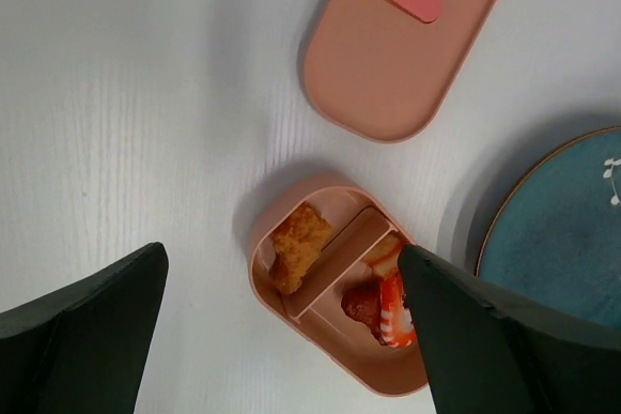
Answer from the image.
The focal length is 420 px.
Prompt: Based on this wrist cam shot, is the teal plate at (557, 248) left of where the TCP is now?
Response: No

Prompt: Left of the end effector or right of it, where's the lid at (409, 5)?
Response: Should be right.

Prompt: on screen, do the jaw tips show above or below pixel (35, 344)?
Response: In the picture, the jaw tips are above pixel (35, 344).

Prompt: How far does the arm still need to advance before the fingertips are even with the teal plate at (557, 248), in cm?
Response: Close to 12cm.

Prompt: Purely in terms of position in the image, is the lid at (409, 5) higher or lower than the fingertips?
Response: The lid at (409, 5) is higher in the image.

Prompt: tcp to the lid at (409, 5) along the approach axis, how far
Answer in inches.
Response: Roughly 7in.

